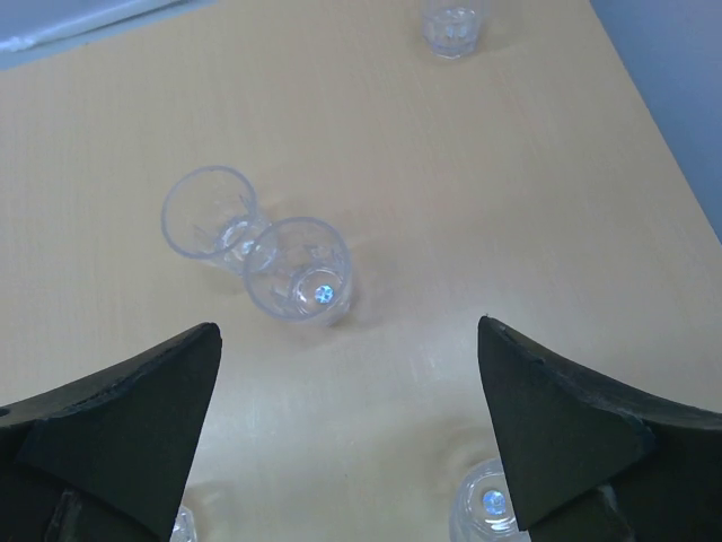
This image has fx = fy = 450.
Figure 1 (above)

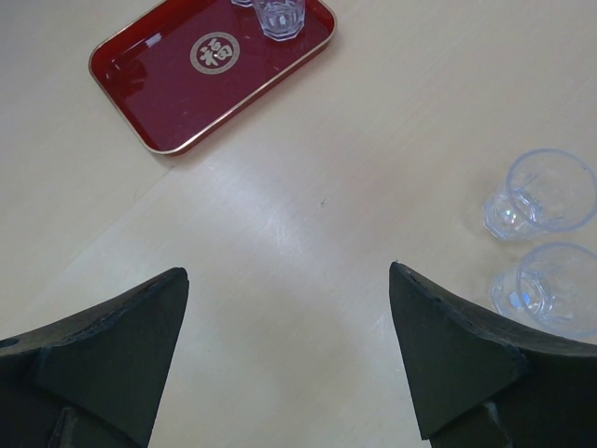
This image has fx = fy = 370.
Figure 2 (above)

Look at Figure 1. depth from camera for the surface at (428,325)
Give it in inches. 12.3
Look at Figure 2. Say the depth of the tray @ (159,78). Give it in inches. 15.7
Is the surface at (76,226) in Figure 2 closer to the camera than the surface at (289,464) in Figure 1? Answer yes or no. No
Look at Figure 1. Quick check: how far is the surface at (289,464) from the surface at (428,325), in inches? 5.2
